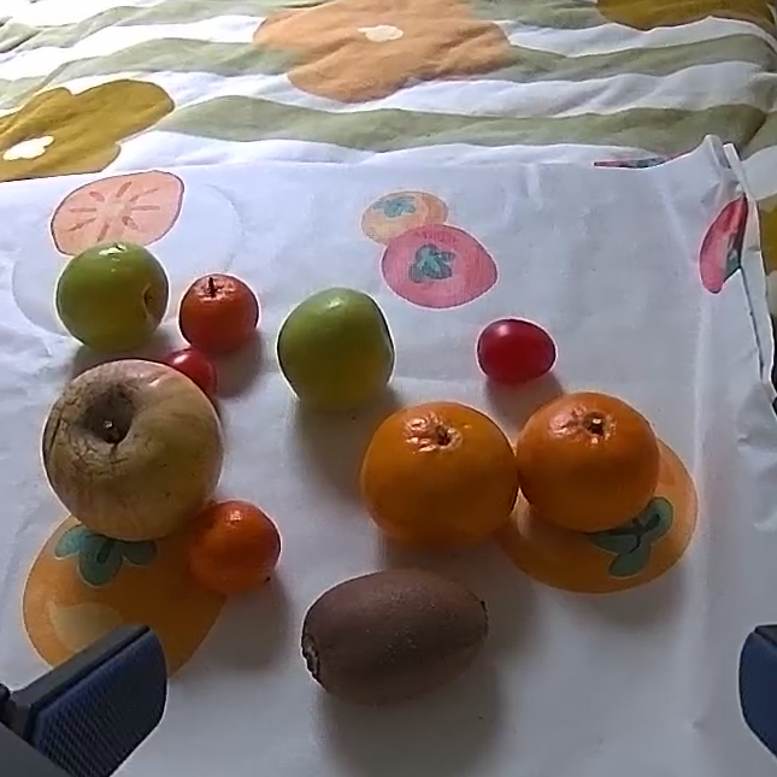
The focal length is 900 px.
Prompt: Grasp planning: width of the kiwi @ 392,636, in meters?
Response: 0.046 m.

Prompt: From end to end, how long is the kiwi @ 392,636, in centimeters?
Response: 6.6 cm.

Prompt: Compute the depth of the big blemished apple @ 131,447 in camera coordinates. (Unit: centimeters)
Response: 31.9 cm.

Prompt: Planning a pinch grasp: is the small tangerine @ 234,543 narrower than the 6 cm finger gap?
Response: Yes.

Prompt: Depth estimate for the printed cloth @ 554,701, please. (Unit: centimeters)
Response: 32.0 cm.

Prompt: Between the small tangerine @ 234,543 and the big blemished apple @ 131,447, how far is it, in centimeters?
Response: 5.3 cm.

